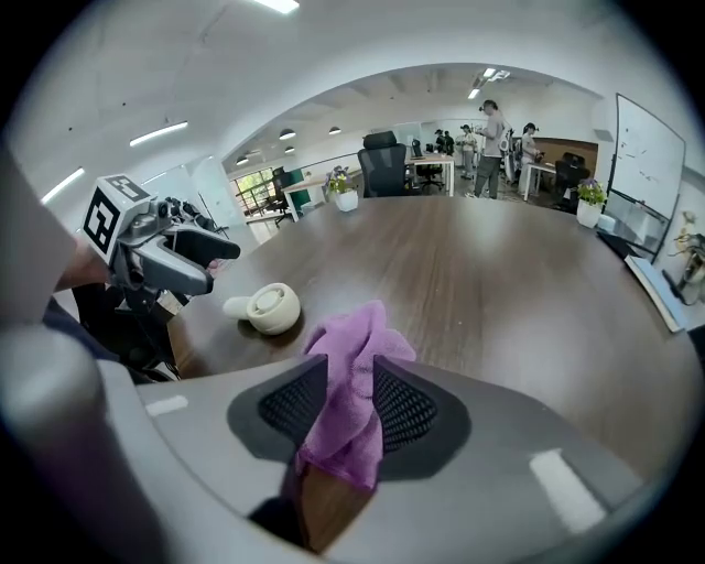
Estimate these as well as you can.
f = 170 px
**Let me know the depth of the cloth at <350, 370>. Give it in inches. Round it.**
6in

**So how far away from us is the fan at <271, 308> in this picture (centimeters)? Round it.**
21cm

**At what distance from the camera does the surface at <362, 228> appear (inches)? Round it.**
17in

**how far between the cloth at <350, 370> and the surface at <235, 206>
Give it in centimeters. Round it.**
591cm

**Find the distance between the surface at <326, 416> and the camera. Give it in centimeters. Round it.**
13cm

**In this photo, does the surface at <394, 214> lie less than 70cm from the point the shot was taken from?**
yes

